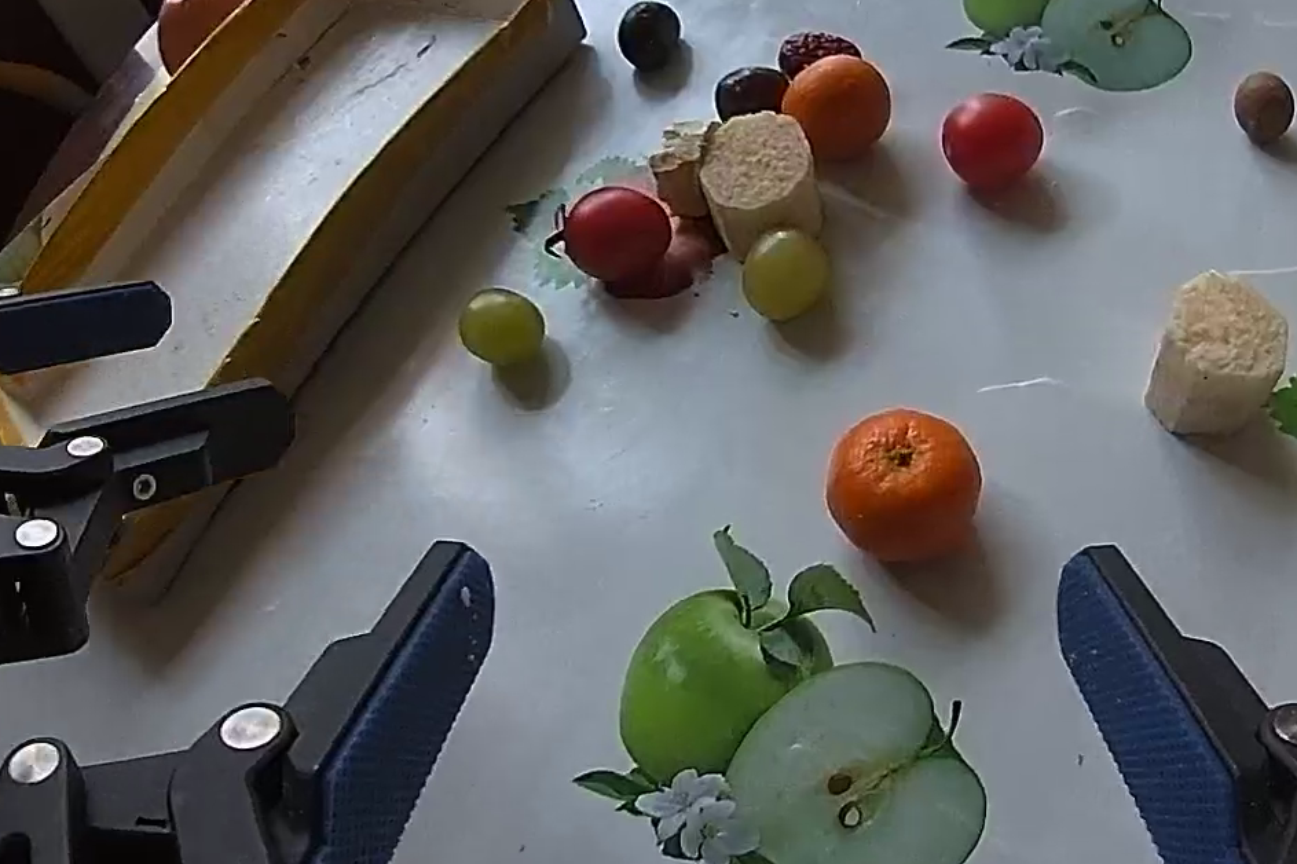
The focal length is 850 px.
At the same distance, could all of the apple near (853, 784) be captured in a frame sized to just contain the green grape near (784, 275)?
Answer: no
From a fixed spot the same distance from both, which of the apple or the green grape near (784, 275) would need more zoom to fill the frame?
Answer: the green grape
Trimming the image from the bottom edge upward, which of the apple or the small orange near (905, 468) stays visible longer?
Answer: the small orange
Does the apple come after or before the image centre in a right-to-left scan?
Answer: before
